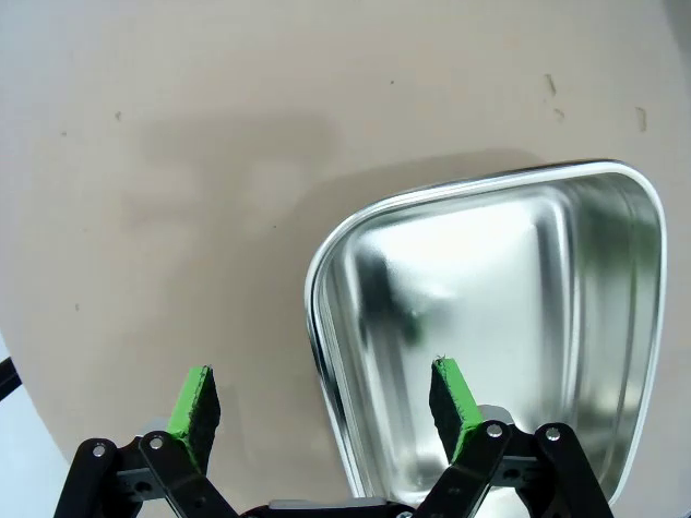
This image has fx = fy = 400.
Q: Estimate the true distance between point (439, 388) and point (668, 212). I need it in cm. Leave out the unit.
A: 16.1
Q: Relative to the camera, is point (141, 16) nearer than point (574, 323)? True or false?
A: True
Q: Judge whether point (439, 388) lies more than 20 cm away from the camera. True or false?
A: False
